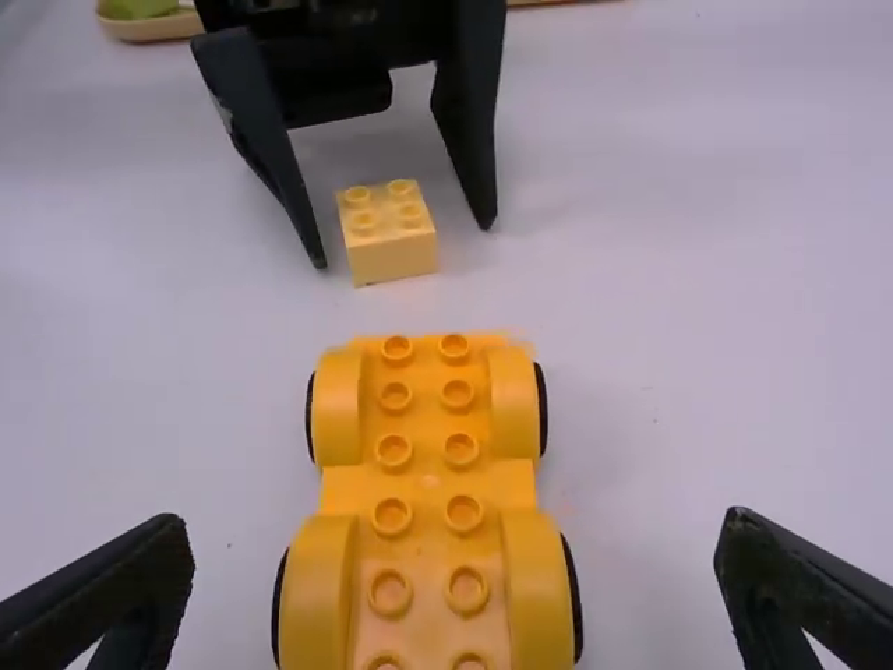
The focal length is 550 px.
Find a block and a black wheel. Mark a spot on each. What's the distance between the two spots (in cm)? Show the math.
Block: at (388, 231), depth: about 19.2 cm
Black wheel: at (568, 557), depth: about 11.4 cm
Gap across the image: about 9.6 cm
Depth gap = 19.2 - 11.4 = 7.8 cm
Straight-line distance = sqrt(gap across the image^2 + depth gap^2) = sqrt(9.6^2 + 7.8^2) = 12.4 cm
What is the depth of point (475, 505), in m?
0.123
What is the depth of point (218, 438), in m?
0.162
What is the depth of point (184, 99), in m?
0.303
